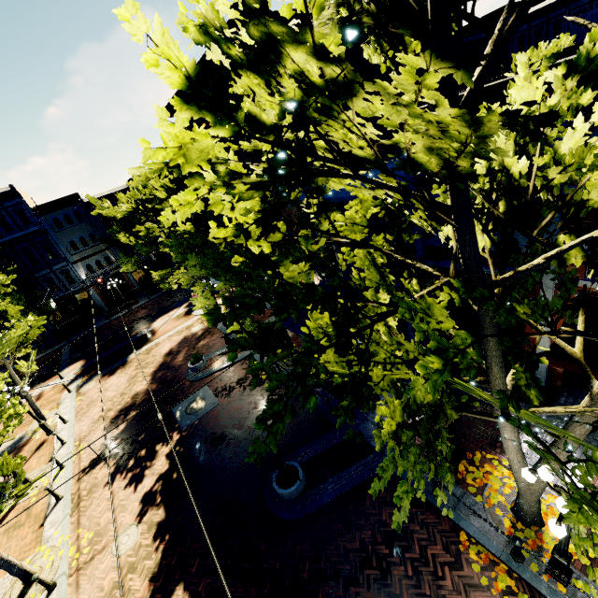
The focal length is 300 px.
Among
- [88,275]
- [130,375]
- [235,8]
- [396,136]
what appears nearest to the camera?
[235,8]

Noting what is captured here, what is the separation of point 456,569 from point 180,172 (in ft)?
33.7

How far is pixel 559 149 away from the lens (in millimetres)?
4426

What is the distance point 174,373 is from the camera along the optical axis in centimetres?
1870

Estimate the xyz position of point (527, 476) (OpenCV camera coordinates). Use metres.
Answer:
(4.32, 3.35, 5.65)

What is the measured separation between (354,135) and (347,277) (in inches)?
387

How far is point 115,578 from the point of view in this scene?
9461mm

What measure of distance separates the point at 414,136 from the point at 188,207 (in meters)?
2.80

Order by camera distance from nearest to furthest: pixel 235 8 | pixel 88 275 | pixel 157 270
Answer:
pixel 235 8
pixel 88 275
pixel 157 270

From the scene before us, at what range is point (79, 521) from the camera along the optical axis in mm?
11664

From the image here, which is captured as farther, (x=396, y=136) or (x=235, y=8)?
(x=396, y=136)

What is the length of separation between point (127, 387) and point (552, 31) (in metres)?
52.2

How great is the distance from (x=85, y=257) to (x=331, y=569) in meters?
36.4

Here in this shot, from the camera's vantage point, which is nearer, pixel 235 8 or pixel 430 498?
pixel 235 8

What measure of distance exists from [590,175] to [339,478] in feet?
32.3

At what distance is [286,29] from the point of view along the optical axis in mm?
2148

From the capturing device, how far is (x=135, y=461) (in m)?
13.4

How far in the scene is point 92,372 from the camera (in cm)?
2236

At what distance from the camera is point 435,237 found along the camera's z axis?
35.4ft

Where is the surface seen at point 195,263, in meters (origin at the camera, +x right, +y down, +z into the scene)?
(-5.37, -1.87, 15.55)

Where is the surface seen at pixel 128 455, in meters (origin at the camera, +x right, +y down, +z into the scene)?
(-7.92, 7.27, 13.89)

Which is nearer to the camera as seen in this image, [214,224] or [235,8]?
[235,8]

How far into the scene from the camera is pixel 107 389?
19609 millimetres
